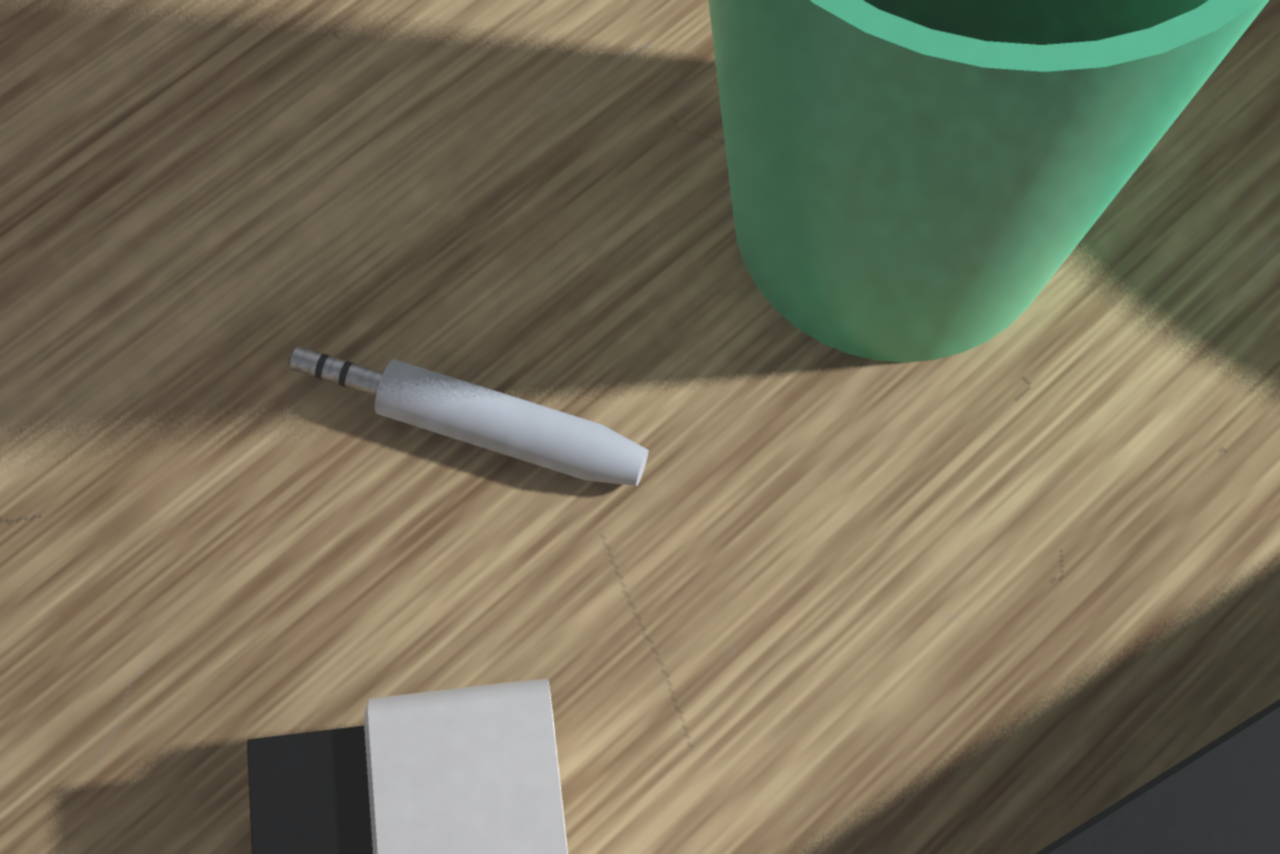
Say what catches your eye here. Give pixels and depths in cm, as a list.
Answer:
- plug (485, 418): 25.3 cm

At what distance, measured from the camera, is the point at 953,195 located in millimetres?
208

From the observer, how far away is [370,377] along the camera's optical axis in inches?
10.12

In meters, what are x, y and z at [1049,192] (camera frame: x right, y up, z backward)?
(0.046, 0.026, -0.210)

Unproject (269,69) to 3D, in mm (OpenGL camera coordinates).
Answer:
(-56, 54, -283)

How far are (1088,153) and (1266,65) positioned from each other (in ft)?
0.327

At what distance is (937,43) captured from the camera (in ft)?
0.590

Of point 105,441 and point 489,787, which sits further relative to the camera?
point 105,441

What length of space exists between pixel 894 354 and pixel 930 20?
48 millimetres

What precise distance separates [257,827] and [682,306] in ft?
0.309

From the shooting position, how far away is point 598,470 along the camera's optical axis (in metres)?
0.252

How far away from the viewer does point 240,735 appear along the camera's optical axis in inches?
9.59

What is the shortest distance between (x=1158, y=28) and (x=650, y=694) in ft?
0.361

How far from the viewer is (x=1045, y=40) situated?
0.844 feet

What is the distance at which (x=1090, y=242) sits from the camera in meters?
0.273

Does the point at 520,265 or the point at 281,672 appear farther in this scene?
the point at 520,265

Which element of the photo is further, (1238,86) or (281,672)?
(1238,86)

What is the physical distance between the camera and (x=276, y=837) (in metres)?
0.223
